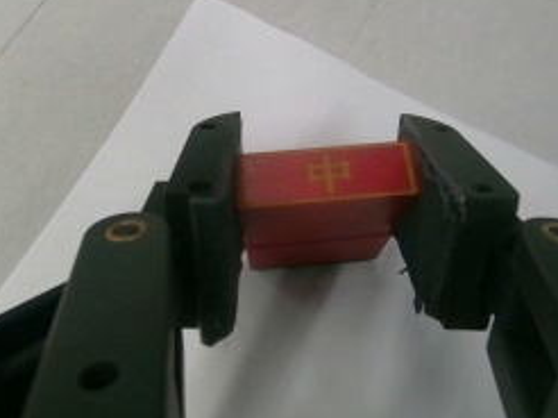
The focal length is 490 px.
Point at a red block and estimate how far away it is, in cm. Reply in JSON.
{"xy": [327, 198], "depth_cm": 9.4}
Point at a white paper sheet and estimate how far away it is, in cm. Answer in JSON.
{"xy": [336, 391], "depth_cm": 11.4}
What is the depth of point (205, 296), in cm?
8.5
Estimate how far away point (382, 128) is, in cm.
13.5
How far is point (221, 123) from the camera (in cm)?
10.4
